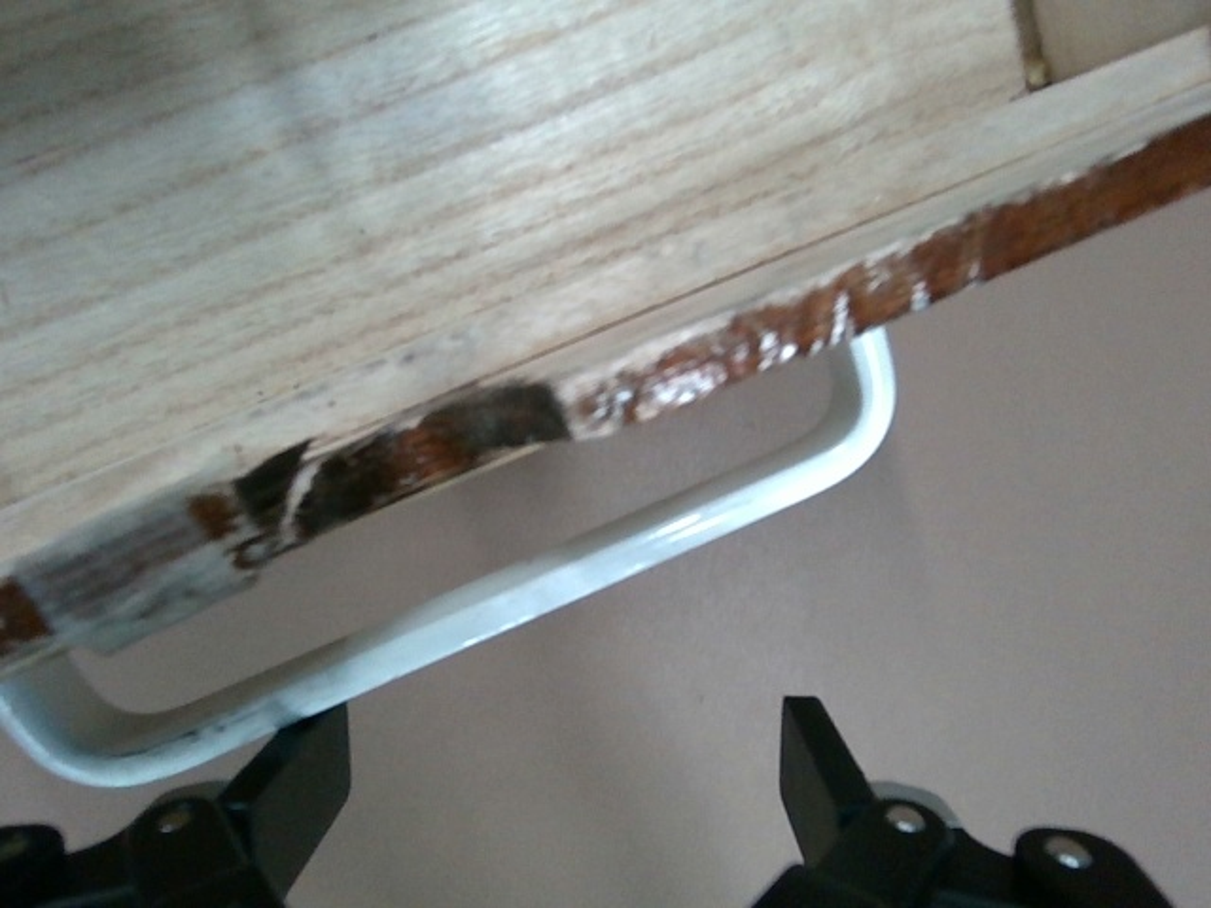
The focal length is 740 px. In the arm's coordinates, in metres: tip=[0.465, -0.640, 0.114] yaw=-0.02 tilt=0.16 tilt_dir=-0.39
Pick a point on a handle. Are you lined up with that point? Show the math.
Handle: pixel (86, 738)
Spot straight below the gripper: (535, 576)
Offset right in the image ≈ -0.091 m
Offset up in the image ≈ 0.015 m (measured parallel to the ground, though from here the point appears below the landing spot)
Image right, in the arm's axes = (cos(yaw), sin(yaw)) = (cos(-0.02), sin(-0.02)) = (1.000, -0.020)
Image up, in the arm's axes = (-sin(yaw), cos(yaw)) = (0.020, 1.000)
Move = offset right · image right + offset up · image up = -0.091 · (1.000, -0.020) + 0.015 · (0.020, 1.000) = (-0.091, 0.017) m
Target = tip + move = (0.465, -0.640) + (-0.091, 0.017) = (0.374, -0.623) m
Length of the move = √((-0.091)² + 0.017²) = 0.093 m
Lined up (within 0.02 m)? 0.093 ≥ 0.02, so no
